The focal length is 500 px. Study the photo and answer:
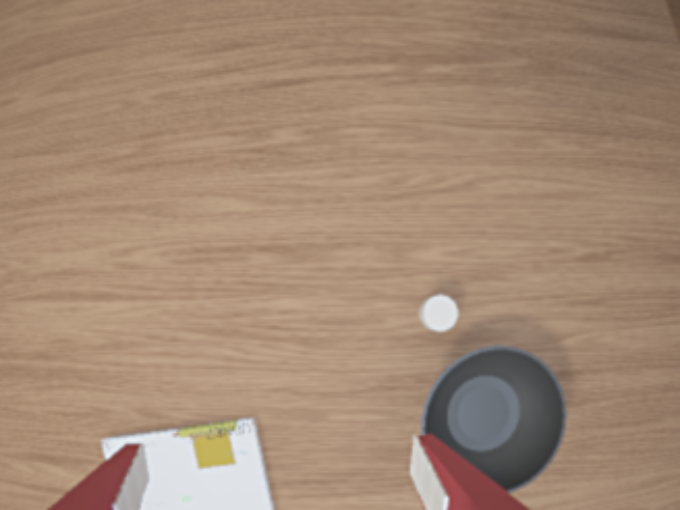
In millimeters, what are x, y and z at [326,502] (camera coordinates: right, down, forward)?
(-8, 215, 401)

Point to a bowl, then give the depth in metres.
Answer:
(498, 413), 0.402 metres

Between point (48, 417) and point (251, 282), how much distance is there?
0.25 meters

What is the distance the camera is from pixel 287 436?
409 mm

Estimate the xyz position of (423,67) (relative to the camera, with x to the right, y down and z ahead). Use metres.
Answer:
(0.081, -0.175, 0.444)

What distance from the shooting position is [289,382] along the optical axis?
41.4 centimetres

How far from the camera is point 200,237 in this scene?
43.2cm

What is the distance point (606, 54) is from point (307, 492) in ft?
1.68

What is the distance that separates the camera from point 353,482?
0.40m

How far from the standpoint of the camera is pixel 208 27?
457 millimetres

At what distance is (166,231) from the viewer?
1.423ft

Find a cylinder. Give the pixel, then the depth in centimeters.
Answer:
[438, 314], 38.9 centimeters

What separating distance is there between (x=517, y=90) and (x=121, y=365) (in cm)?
45.0

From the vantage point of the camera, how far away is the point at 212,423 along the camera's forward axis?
1.352 feet

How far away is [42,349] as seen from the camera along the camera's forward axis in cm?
42.5
